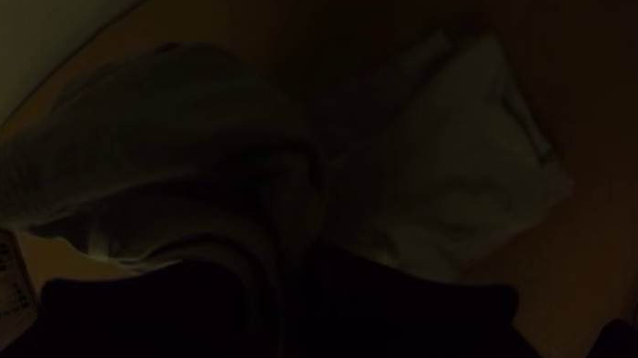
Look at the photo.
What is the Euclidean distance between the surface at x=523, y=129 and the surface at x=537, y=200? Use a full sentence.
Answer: The estimated distance from the surface at x=537, y=200 to the surface at x=523, y=129 is 7.2cm.
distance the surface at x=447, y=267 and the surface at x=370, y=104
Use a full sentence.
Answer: The surface at x=447, y=267 and the surface at x=370, y=104 sit about 15.8cm from each other.
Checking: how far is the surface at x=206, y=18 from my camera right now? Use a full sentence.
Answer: The depth of the surface at x=206, y=18 is 27.6cm.
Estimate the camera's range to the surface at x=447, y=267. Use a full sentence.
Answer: The scene depth at the surface at x=447, y=267 is 25.3cm.
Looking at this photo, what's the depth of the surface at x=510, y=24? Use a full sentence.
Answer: The camera sees the surface at x=510, y=24 at a depth of 26.5cm.
